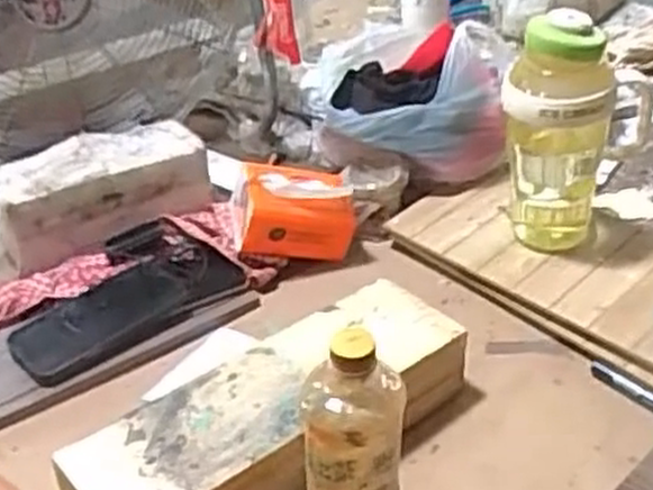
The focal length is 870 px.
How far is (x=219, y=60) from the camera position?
1.31m

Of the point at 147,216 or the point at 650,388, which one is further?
the point at 147,216

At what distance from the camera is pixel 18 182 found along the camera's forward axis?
3.143ft

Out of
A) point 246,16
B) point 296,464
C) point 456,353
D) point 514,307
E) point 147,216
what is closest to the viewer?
point 296,464

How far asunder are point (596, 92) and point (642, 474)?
381mm

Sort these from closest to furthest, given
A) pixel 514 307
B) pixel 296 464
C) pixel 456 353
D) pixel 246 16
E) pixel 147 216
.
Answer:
pixel 296 464 < pixel 456 353 < pixel 514 307 < pixel 147 216 < pixel 246 16

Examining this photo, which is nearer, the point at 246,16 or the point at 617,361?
the point at 617,361

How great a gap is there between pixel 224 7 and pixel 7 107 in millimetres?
330

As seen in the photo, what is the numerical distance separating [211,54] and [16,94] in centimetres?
28.4

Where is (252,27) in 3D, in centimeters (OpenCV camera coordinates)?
(-10.2, -29.8, 119.2)

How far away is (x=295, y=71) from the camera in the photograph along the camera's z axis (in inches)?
53.40

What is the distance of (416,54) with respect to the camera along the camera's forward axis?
113.5 cm

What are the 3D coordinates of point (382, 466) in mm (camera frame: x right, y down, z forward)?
(38, 151, 590)

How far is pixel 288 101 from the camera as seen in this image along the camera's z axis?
129.4 cm

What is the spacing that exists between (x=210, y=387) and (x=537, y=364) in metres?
0.33

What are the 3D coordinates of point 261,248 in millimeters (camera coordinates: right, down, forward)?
(-72, 4, 965)

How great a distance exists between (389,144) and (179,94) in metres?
0.42

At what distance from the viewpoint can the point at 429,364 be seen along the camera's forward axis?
2.471ft

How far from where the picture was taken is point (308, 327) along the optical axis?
77.4 cm

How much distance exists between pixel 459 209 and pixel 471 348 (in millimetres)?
216

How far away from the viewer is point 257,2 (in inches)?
46.03

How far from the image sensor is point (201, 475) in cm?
63.5
